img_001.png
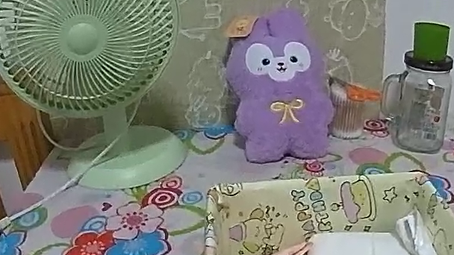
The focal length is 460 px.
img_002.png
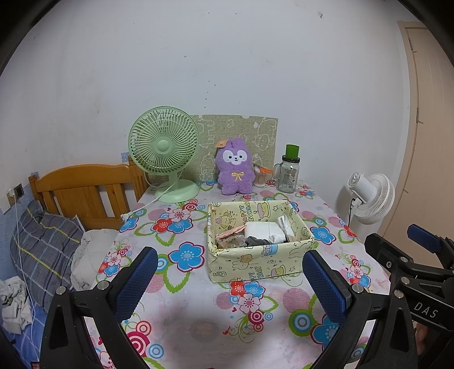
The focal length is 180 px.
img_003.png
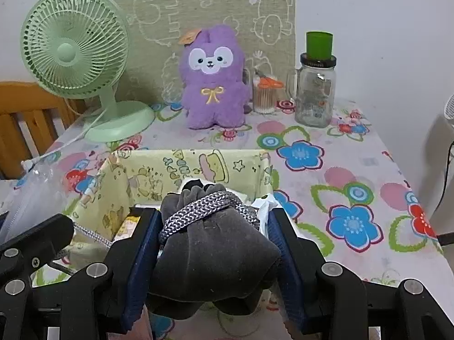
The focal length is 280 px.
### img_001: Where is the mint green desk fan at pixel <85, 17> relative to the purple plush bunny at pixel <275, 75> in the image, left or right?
left

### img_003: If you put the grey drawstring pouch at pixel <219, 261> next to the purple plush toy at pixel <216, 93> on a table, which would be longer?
the purple plush toy

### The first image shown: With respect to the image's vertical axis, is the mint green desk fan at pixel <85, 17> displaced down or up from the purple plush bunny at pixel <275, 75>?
up

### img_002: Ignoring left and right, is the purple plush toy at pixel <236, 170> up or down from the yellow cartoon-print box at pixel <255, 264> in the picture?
up

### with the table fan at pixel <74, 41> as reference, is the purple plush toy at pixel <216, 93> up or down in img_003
down

